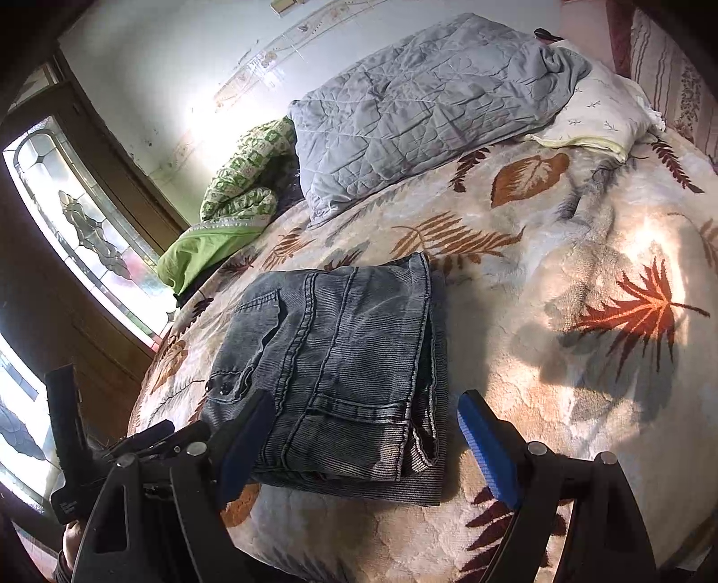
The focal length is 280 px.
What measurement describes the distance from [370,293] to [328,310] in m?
0.04

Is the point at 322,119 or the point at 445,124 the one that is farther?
the point at 322,119

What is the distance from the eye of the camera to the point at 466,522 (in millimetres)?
112

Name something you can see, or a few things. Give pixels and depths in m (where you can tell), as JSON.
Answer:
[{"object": "window", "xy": [76, 224]}, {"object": "green cloth", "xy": [202, 255], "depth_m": 0.658}, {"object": "folded grey pants", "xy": [332, 358], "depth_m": 0.194}, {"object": "leaf-patterned blanket", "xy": [560, 358], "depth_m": 0.137}, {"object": "grey quilted pillow", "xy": [426, 103], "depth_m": 0.358}]

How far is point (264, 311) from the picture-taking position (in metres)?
0.27

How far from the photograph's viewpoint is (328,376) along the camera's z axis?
186 mm

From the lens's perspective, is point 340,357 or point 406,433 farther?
point 340,357

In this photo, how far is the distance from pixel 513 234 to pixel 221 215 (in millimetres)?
713

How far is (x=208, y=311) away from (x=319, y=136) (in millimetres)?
475

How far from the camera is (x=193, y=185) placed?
3.425 ft

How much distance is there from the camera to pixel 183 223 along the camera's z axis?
1.09m

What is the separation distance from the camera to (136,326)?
855 mm

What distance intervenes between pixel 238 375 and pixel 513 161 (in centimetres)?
46.5

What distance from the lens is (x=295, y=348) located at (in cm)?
21.3

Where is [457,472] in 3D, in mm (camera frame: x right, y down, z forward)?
(53, 89, 133)

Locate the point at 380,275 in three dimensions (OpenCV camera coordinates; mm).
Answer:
(14, -35, 234)

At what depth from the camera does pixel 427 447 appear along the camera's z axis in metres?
0.14

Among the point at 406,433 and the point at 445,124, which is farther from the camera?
the point at 445,124
